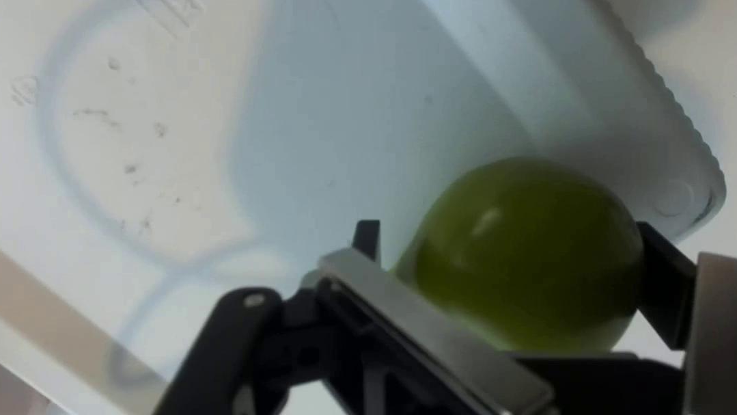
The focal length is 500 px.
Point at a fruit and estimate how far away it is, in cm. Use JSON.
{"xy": [523, 256], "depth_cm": 14.0}
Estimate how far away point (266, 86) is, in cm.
17.1
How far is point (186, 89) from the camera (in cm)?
17.3
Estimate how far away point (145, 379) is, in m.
0.22
